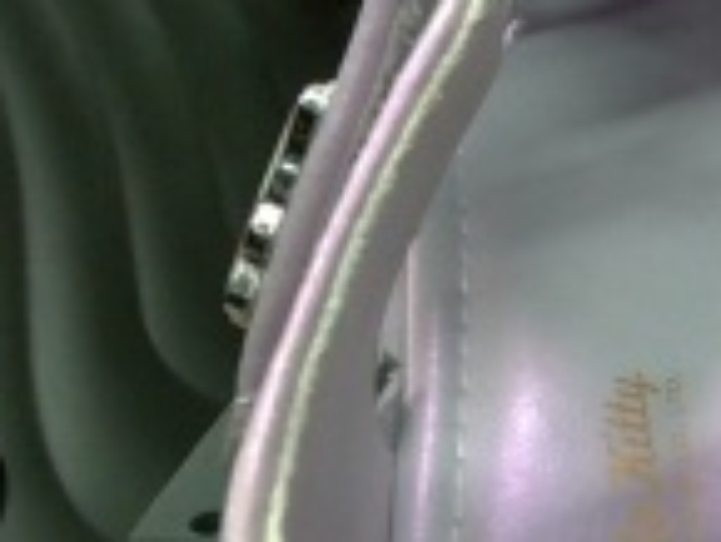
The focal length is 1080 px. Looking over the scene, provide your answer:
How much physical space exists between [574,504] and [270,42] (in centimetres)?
19.6

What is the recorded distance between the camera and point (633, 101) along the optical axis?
0.111 meters

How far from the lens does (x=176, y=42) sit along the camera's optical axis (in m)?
0.259

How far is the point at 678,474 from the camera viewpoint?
83 mm

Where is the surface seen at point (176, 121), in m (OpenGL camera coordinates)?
(-0.037, 0.031, -0.243)

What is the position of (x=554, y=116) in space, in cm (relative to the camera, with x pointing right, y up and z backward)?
(2.0, 1.6, -11.1)

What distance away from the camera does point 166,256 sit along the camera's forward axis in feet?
0.715

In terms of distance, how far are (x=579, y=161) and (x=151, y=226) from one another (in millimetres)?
132

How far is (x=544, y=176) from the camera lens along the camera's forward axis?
0.346 feet

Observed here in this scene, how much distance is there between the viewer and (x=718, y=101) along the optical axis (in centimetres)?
10.9

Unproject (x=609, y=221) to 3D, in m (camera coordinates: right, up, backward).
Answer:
(0.023, 0.005, -0.099)

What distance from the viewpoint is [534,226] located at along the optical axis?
0.101m

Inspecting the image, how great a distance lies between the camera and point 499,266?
9.9 centimetres

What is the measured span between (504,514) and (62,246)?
0.154 meters

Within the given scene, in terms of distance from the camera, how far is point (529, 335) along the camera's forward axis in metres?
0.093

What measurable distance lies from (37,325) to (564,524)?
14.6 centimetres
